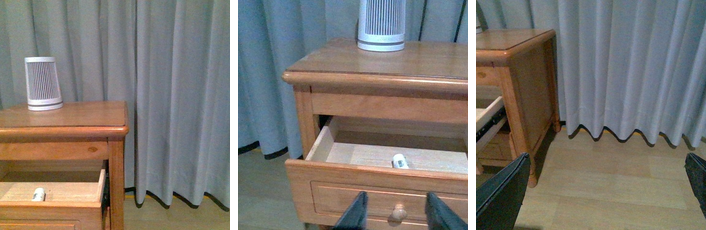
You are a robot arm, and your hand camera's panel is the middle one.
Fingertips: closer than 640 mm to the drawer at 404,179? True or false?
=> True
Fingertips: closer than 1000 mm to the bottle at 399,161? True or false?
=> True
